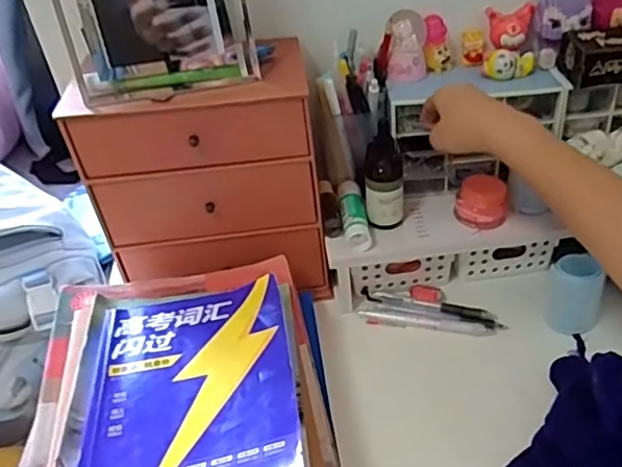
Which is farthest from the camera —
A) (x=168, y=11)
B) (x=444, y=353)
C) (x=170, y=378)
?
(x=444, y=353)

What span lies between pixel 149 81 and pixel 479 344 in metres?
0.391

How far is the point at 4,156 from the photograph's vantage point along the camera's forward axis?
1.155 m

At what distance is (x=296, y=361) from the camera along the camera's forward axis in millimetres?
499

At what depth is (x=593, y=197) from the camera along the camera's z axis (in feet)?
1.213

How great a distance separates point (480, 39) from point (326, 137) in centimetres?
19.7

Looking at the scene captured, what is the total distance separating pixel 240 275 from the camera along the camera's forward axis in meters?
0.599

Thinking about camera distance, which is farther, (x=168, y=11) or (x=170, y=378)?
(x=168, y=11)

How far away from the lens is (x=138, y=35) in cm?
52.4

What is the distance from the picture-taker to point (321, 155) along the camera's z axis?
66.4cm

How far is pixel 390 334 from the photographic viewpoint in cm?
59.3

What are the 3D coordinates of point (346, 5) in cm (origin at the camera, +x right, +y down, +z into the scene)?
(4.6, -26.6, 71.5)

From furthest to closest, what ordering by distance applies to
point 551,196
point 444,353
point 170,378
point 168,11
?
point 444,353 → point 168,11 → point 170,378 → point 551,196

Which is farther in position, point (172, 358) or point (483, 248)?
point (483, 248)

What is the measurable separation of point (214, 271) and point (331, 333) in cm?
13.6

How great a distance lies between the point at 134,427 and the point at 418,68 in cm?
43.3

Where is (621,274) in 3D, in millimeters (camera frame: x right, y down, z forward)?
(205, 27, 364)

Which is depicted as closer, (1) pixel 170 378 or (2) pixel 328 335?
(1) pixel 170 378

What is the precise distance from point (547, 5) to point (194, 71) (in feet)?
1.201

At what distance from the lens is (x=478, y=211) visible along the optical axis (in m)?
0.598

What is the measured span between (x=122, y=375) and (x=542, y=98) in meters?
0.486

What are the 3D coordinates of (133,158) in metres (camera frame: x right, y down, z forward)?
(-0.150, -0.063, 0.548)

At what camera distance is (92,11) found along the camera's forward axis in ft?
1.690
